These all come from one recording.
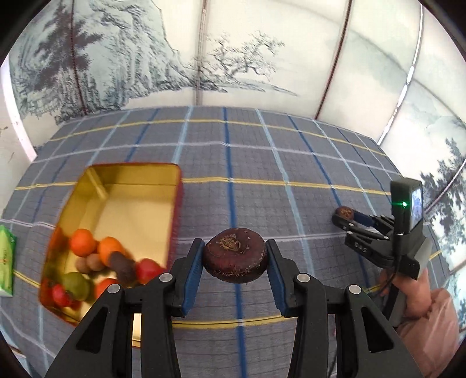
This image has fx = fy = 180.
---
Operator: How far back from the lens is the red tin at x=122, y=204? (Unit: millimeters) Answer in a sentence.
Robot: The red tin at x=122, y=204 has a depth from the camera of 243 millimetres.
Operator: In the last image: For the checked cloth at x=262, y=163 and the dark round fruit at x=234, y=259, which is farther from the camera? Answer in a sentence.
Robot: Depth comparison of the checked cloth at x=262, y=163 and the dark round fruit at x=234, y=259: the farther is the checked cloth.
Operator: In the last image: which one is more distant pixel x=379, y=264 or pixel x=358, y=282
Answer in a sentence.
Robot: When pixel x=379, y=264 and pixel x=358, y=282 are compared by camera distance, the farther is pixel x=358, y=282.
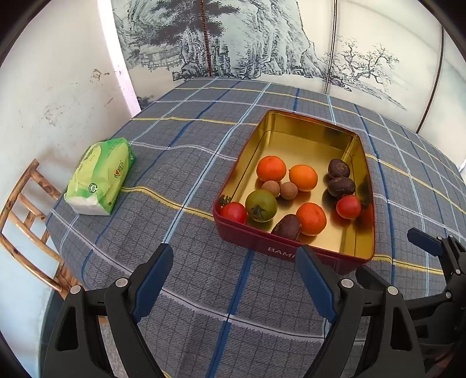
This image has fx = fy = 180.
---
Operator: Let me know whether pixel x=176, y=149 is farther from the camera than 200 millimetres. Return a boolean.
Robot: true
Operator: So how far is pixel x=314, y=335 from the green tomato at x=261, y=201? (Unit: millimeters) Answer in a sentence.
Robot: Going straight from pixel x=314, y=335 to the green tomato at x=261, y=201 covers 161 millimetres.
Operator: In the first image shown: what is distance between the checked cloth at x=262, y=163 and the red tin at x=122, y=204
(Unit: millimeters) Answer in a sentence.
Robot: The checked cloth at x=262, y=163 and the red tin at x=122, y=204 are 264 millimetres apart.
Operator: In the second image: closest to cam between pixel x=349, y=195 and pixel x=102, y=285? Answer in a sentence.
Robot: Of pixel x=349, y=195 and pixel x=102, y=285, the shallower in depth is pixel x=102, y=285.
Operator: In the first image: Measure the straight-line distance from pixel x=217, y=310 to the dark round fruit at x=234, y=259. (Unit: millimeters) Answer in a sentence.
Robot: Going straight from pixel x=217, y=310 to the dark round fruit at x=234, y=259 covers 121 millimetres.
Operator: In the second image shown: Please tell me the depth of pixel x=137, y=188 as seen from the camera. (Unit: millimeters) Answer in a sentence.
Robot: The estimated depth of pixel x=137, y=188 from the camera is 240 millimetres.
